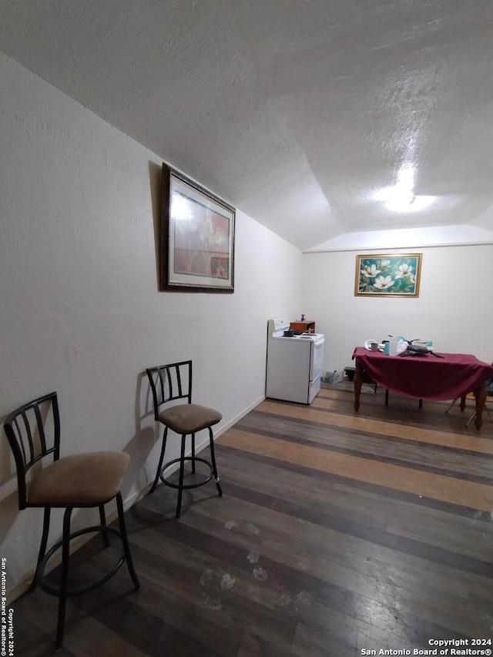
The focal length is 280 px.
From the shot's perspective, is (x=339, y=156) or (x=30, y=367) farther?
(x=339, y=156)

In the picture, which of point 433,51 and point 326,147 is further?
point 326,147

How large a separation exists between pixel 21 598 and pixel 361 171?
368 cm

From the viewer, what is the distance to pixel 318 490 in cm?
206

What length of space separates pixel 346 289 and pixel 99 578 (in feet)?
15.6

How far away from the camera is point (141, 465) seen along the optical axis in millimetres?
1938

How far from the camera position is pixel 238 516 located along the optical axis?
5.87ft

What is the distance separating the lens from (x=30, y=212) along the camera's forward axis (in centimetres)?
125

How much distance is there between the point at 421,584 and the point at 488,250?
4.51 meters

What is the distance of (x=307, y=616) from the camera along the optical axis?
122 cm

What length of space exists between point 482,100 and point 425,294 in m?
3.22

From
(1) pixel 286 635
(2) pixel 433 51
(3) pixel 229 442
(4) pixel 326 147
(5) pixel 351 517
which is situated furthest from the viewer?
(3) pixel 229 442

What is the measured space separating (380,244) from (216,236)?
331 cm

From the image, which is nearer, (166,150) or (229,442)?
(166,150)

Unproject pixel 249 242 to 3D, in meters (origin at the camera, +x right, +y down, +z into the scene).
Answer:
(0.03, -0.98, 3.19)

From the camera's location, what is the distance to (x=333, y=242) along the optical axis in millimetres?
4957

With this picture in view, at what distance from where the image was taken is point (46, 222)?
1.31 metres

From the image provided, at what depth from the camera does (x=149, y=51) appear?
4.11 ft

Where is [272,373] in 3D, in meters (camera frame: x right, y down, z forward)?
(0.36, 0.63, 3.90)

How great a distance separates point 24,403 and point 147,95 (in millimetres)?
1651

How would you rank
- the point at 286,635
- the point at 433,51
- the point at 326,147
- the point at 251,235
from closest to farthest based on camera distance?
1. the point at 286,635
2. the point at 433,51
3. the point at 326,147
4. the point at 251,235

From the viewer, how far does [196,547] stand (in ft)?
5.12

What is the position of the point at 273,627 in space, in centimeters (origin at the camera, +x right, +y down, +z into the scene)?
(11, 126, 118)
